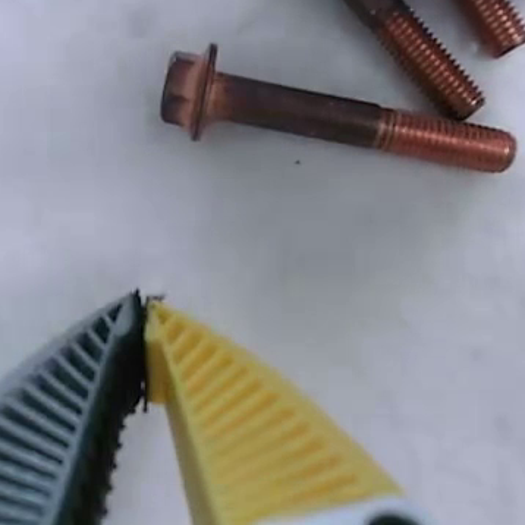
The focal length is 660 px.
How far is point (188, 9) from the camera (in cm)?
15.5
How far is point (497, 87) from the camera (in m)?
0.149
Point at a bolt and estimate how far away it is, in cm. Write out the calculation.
Position in the image: (335, 122)
Opposite edges: (167, 81), (462, 168)
Apparent span = √((462 - 167)² + (168 - 81)²) = 308 px
Physical span ≈ 6.5 cm
Depth = focal length × physical span / apparent span = 660 × 6.5 / 308 = 13.9 cm
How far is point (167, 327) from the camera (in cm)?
11.8
